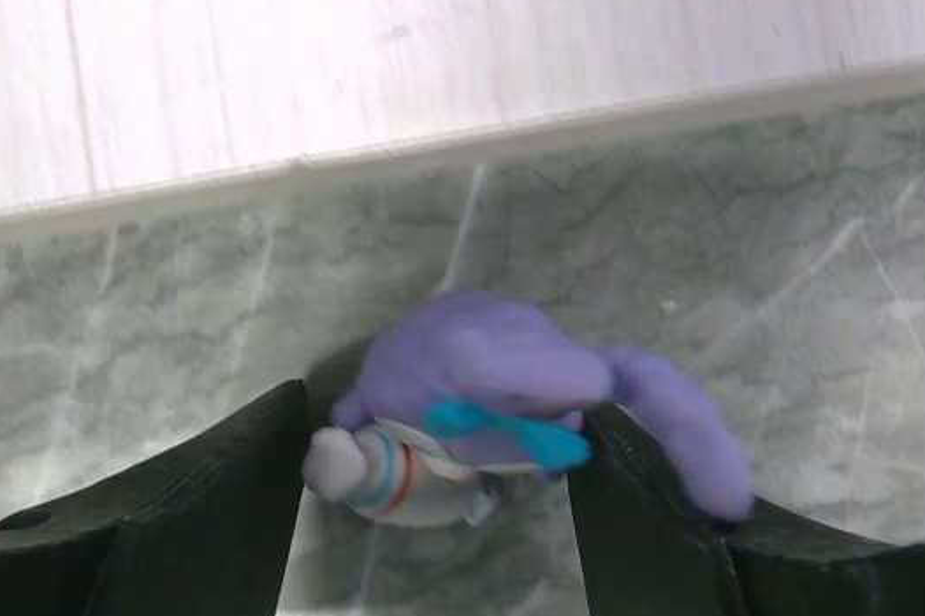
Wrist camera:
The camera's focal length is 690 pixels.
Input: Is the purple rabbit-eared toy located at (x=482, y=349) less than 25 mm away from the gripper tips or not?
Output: Nope
